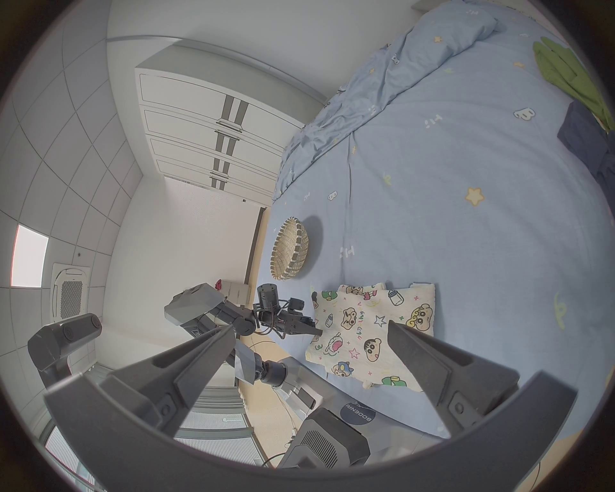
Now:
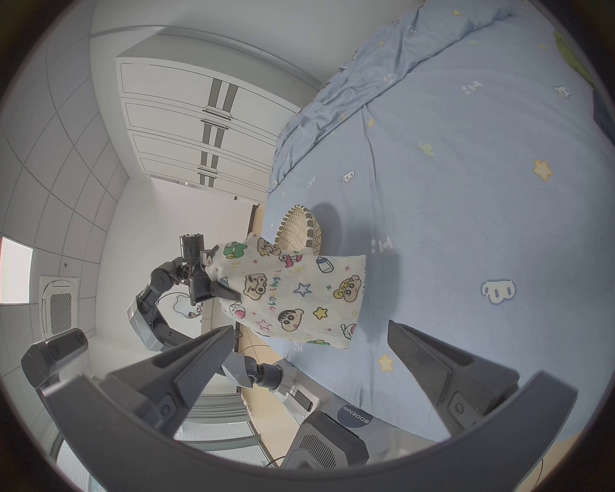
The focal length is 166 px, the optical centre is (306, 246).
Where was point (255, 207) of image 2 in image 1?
[262, 209]
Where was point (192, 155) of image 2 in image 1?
[206, 161]
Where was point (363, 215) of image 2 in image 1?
[338, 228]
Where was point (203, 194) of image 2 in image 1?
[214, 195]
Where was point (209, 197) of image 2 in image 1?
[219, 198]
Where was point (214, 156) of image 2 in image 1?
[226, 162]
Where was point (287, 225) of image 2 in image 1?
[284, 232]
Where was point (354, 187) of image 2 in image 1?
[335, 205]
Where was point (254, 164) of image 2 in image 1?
[262, 172]
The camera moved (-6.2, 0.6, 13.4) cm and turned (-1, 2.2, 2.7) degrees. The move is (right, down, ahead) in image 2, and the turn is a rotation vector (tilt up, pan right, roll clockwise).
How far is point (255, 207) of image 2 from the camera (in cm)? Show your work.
In image 1: (262, 209)
Lens distortion: small
With the camera's turn undone = (262, 209) rotated by (1, -2.2, -2.7) degrees = (253, 208)
Shift in x = 253 - 255 = -2 px, too small to triangulate
Depth by eye ≈ 359.9 cm
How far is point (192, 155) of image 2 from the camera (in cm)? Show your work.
In image 1: (206, 161)
Lens distortion: too large to triangulate
Depth by eye ≈ 138.1 cm
